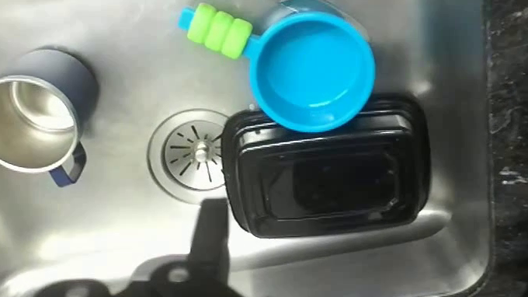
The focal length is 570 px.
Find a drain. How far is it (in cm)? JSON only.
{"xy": [185, 141], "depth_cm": 61.1}
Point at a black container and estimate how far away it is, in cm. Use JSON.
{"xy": [338, 181], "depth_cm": 58.3}
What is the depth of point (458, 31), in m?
0.498
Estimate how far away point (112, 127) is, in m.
0.599
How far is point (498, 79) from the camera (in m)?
0.453
